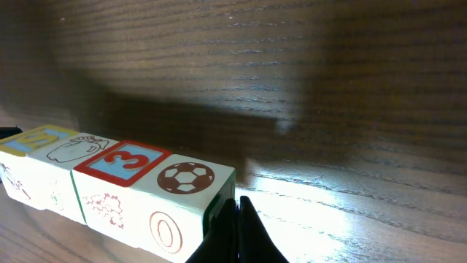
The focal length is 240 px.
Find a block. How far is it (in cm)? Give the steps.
Location: (25, 185)
Edge pixels: (12, 197), (43, 125)
Apparent size = √((43 - 12)² + (197 - 125)²) = 78 px
Physical size ≈ 4.0 cm
Distance from the camera = focal length · physical size / apparent size = 240 · 4.0 / 78 = 12.3 cm
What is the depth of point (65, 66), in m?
0.15
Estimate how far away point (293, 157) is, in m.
0.11
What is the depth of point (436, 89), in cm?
8.1
